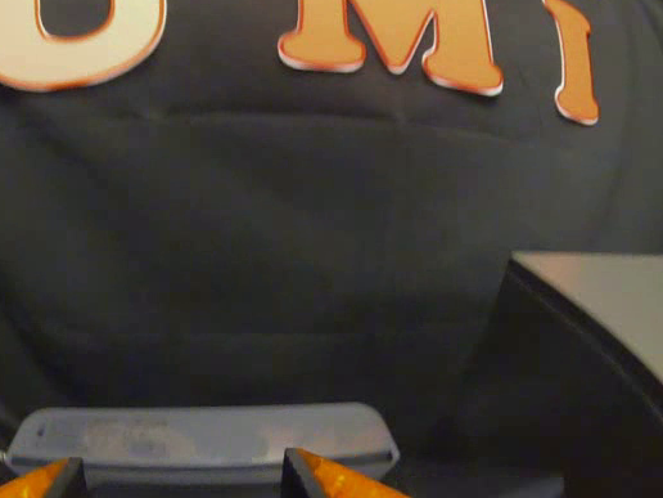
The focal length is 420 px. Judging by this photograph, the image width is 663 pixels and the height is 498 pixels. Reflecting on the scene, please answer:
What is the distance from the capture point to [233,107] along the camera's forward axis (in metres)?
0.51

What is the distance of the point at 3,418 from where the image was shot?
0.54m

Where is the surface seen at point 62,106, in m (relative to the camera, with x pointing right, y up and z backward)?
(-0.327, 0.231, -0.442)

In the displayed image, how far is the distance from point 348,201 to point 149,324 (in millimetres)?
362

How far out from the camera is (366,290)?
653mm

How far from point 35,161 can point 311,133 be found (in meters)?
0.38

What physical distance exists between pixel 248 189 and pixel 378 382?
0.45 meters

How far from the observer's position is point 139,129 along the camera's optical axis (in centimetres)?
48.3

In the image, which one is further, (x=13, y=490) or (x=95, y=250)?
(x=95, y=250)

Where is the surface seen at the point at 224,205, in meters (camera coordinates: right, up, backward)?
(-0.140, 0.068, -0.548)

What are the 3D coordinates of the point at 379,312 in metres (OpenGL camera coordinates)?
(0.081, -0.112, -0.675)

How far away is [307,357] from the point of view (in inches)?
26.43

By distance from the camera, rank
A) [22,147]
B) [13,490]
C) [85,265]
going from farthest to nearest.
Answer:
[85,265]
[22,147]
[13,490]

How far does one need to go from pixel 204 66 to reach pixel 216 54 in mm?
24

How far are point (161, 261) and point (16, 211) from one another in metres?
0.23

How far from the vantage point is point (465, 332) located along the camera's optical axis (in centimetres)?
74.4

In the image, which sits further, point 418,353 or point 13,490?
point 418,353

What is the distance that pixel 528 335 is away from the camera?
300 mm

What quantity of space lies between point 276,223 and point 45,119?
1.172 feet

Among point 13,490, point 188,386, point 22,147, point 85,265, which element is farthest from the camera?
point 188,386

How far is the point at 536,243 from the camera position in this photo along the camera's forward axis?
0.72m

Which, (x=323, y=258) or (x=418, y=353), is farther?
(x=418, y=353)

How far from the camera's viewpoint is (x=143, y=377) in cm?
61.1
